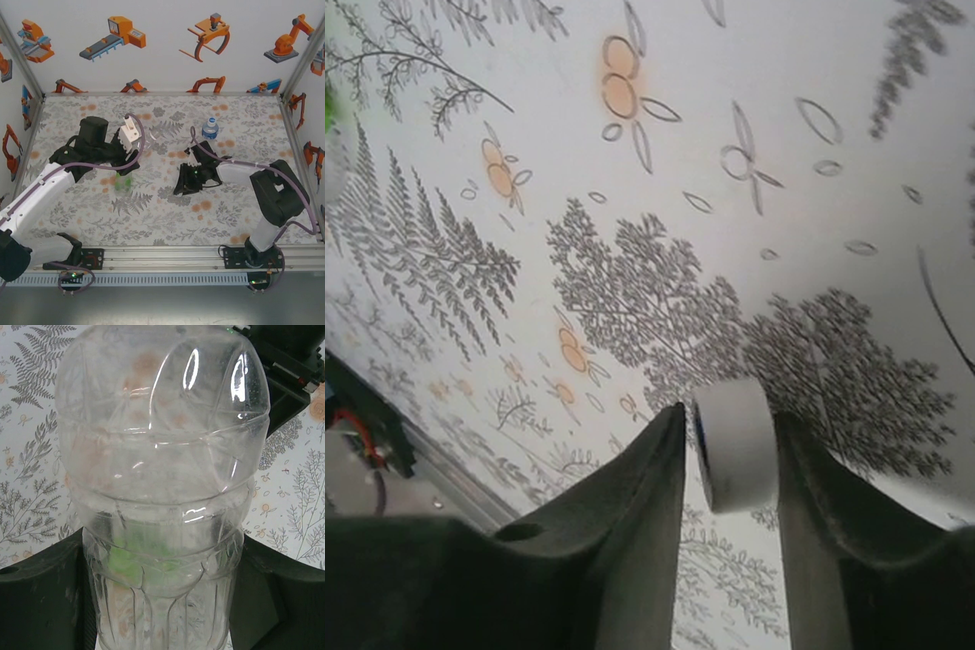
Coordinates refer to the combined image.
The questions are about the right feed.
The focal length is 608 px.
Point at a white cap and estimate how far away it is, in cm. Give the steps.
Position in the image: (738, 447)
Opposite edges: (727, 380), (746, 510)
Size in pixels = sqrt((746 - 727)^2 + (510 - 380)^2) = 131 px
Actual size: about 3.0 cm
Distance = focal length * actual size / size in pixels = 608 * 3.0 / 131 = 13.9 cm
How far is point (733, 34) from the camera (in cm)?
10.4
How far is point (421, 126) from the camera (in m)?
0.183
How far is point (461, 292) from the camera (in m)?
0.228
